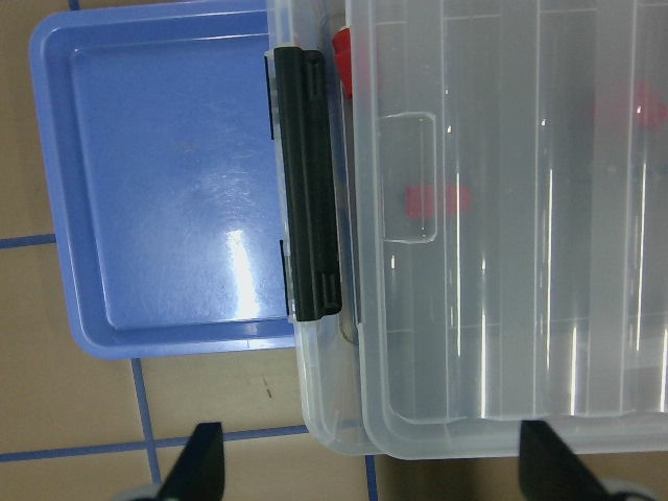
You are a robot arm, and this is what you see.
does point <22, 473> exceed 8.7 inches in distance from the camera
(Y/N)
Y
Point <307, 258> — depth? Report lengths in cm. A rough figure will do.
roughly 32 centimeters
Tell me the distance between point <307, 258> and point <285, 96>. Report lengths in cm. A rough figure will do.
roughly 10 centimeters
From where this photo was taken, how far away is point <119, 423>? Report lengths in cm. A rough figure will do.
roughly 52 centimeters
